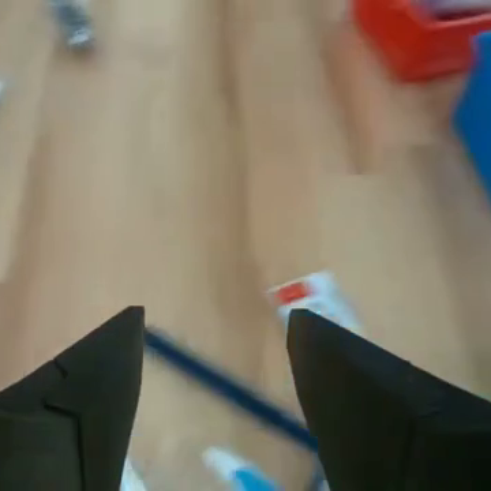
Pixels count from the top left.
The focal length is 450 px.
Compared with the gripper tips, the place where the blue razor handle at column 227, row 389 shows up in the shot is lower.
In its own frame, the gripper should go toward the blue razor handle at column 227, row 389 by 1.1 cm to the right and 8.7 cm down.
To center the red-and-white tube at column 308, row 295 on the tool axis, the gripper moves 5.7 cm to the right and 5.2 cm down.
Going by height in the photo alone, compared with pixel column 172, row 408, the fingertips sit higher.
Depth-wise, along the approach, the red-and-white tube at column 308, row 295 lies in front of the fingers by 12.2 cm.
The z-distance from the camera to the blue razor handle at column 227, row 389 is 22.1 cm.
